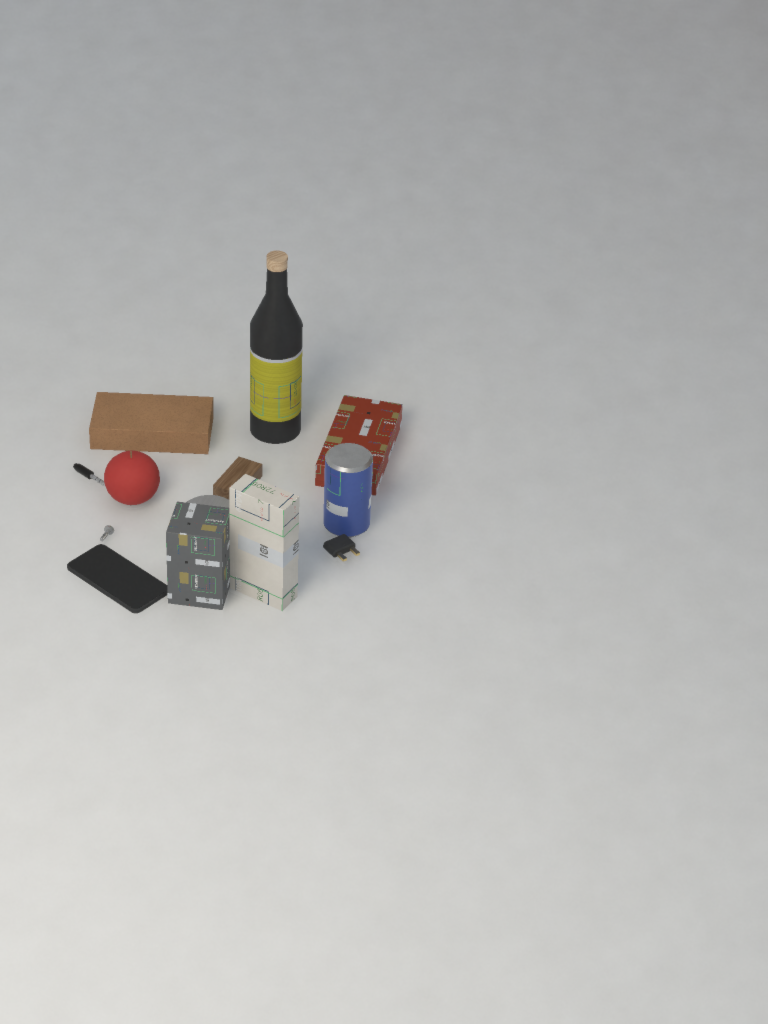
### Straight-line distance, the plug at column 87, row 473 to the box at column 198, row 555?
0.34 m

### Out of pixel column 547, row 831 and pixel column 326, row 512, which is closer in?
Pixel column 547, row 831

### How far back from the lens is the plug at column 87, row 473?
3.15 m

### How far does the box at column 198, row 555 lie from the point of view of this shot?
2.89 m

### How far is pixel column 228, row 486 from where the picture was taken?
3.13 m

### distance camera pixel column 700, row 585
3.03 m

